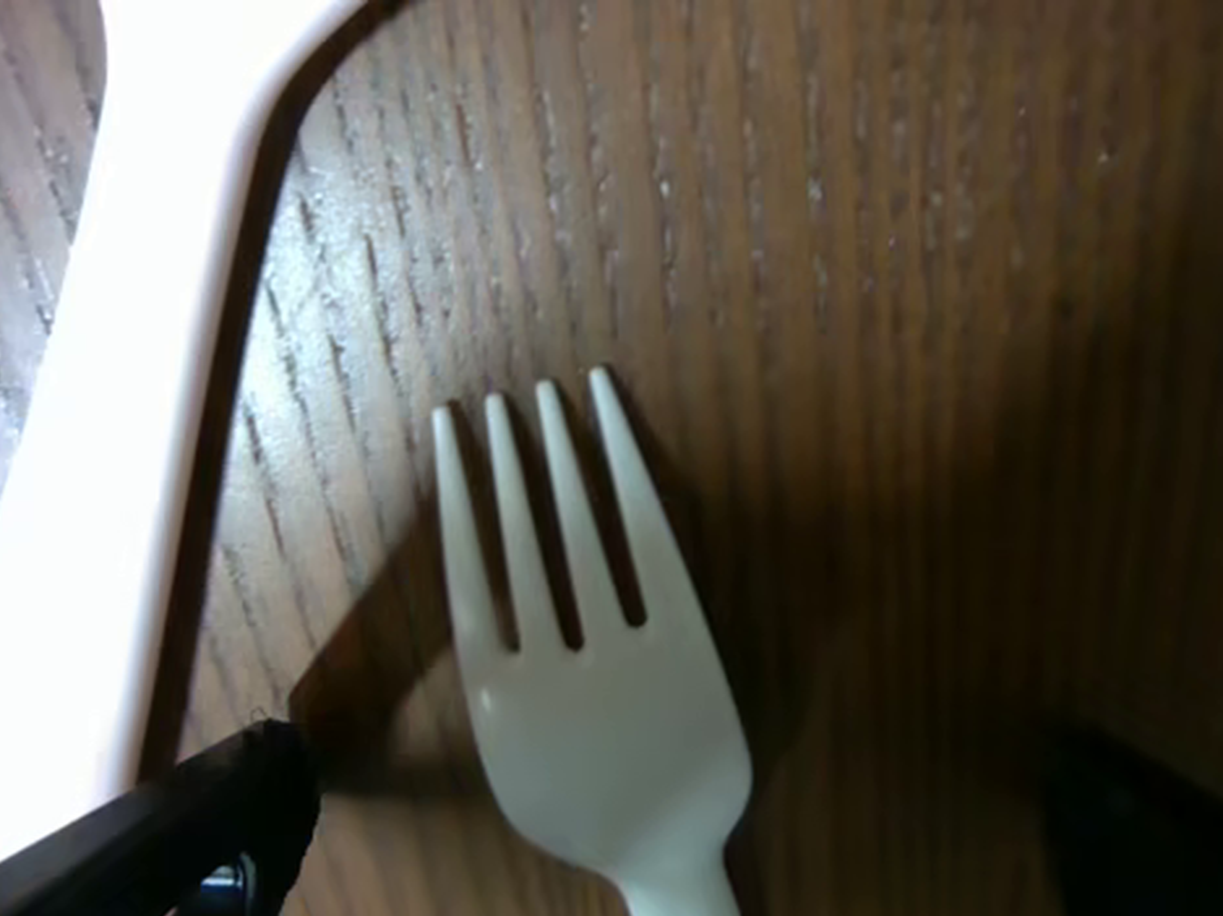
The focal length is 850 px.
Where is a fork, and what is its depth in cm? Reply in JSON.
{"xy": [611, 739], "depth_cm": 8.9}
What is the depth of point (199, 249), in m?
0.078
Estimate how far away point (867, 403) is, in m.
0.083
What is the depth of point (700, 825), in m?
0.092
